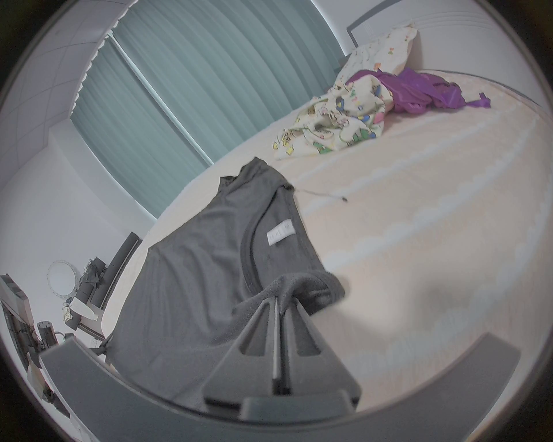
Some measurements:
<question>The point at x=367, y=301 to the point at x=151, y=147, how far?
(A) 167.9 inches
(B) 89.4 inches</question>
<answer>(B)</answer>
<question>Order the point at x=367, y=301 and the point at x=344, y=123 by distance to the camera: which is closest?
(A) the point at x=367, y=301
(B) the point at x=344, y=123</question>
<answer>(A)</answer>
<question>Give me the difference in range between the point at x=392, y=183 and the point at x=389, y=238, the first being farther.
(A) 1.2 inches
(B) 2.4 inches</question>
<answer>(A)</answer>
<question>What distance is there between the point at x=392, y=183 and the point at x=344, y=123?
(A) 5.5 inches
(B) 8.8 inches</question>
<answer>(A)</answer>
